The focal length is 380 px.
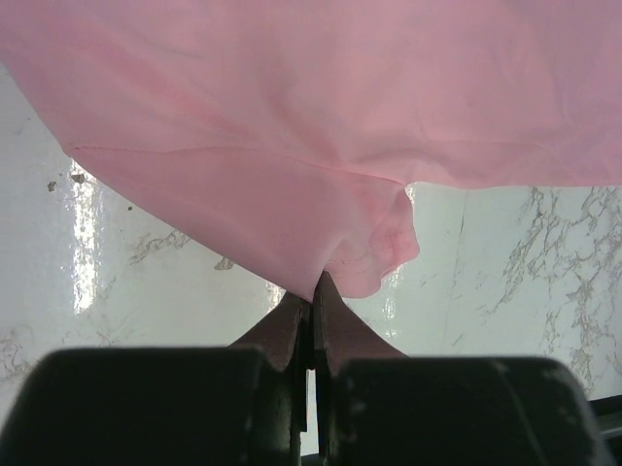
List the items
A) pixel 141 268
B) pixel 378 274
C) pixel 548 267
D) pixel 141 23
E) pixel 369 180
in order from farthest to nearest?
1. pixel 548 267
2. pixel 378 274
3. pixel 369 180
4. pixel 141 268
5. pixel 141 23

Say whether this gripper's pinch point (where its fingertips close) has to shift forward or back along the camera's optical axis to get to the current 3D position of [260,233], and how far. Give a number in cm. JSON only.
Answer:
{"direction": "forward", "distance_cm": 7.0}

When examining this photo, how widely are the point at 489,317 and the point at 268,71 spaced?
0.246 metres

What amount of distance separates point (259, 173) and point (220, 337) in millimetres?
100

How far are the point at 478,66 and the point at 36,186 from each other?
27.1 cm

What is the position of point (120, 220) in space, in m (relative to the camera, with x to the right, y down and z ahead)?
(-0.102, -0.007, 0.197)

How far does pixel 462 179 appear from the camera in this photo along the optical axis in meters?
0.265

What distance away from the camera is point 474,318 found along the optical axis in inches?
11.74

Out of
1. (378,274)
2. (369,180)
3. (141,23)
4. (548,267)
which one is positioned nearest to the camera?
(141,23)

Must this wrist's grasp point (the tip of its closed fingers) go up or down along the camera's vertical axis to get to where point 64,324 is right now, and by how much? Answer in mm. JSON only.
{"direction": "down", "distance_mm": 28}

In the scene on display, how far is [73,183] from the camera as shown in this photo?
0.186 m

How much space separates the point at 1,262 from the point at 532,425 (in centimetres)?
22.7

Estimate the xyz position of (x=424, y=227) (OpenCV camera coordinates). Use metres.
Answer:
(0.075, -0.005, 0.265)

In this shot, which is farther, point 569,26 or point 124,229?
point 569,26

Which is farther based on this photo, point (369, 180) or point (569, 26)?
point (569, 26)

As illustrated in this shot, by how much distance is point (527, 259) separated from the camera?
0.306 metres

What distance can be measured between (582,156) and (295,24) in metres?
0.250

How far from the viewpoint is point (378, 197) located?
0.242 metres

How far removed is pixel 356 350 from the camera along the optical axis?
7.5 cm

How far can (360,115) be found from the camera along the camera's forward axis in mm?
231

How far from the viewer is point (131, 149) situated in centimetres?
19.0

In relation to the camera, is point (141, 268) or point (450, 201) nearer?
point (141, 268)

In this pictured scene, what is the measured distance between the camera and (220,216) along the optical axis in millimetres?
211

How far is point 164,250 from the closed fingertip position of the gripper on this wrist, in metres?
0.100

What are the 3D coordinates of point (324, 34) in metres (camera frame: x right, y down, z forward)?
(0.004, -0.114, 0.216)

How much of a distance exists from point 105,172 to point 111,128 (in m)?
0.022

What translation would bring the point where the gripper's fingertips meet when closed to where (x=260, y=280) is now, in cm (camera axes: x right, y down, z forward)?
(-3.2, 0.9, 8.1)
